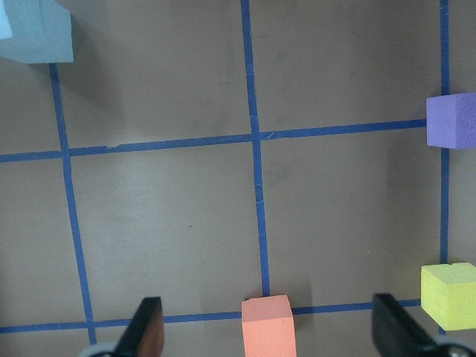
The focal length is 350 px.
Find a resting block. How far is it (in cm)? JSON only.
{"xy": [448, 285], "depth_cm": 40.2}
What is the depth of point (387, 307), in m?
0.13
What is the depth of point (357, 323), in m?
0.47
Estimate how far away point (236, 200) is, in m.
0.45
